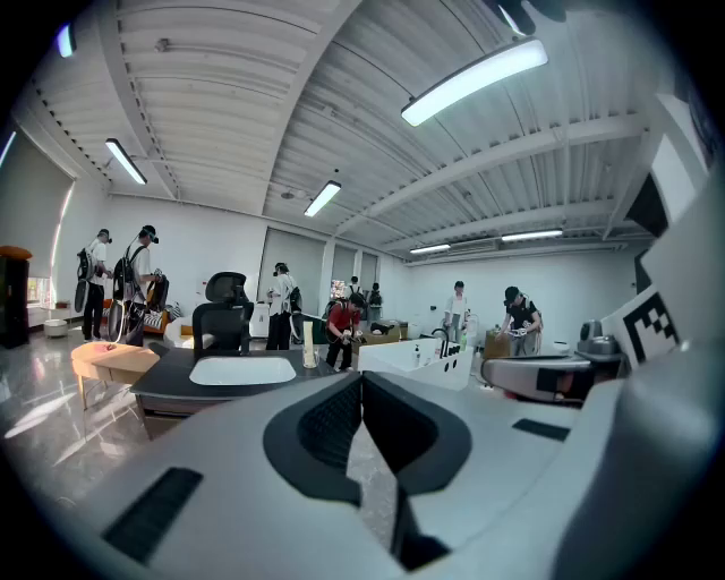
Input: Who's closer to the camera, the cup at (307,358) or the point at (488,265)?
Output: the cup at (307,358)
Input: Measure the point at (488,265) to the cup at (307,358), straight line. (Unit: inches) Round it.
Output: 188 in
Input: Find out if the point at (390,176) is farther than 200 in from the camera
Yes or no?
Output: no
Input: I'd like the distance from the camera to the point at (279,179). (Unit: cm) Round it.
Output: 239 cm
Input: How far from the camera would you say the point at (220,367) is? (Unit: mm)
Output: 657 mm
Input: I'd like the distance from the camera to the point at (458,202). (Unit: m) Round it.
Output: 2.59 m
